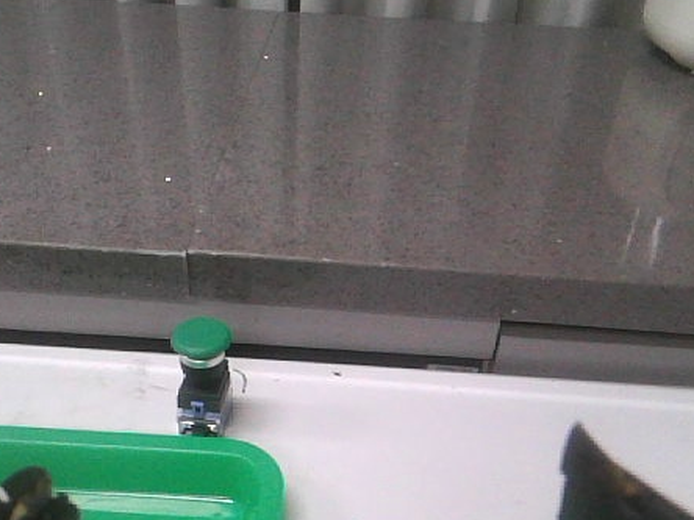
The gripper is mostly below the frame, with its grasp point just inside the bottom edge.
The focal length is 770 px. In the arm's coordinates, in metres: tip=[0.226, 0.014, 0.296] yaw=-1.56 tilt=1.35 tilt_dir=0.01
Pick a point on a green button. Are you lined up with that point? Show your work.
Green button: pixel (199, 339)
Where the gripper would land, going straight down: below the picture
Offset right in the picture ≈ -0.069 m
Offset up in the picture ≈ 0.312 m
Picture right, in the arm's axes = (cos(yaw), sin(yaw)) = (cos(-1.56), sin(-1.56)) = (0.011, -1.000)
Picture up, in the arm's axes = (-sin(yaw), cos(yaw)) = (1.000, 0.011)
Move = offset right × picture right + offset up × picture up = -0.069 × (0.011, -1.000) + 0.312 × (1.000, 0.011) = (0.311, 0.072) m
New position = tip + move = (0.226, 0.014) + (0.311, 0.072) = (0.537, 0.086) m
Distance to move = √(0.311² + 0.072²) = 0.319 m
Lined up (within 0.02 m)? 0.319 ≥ 0.02, so no
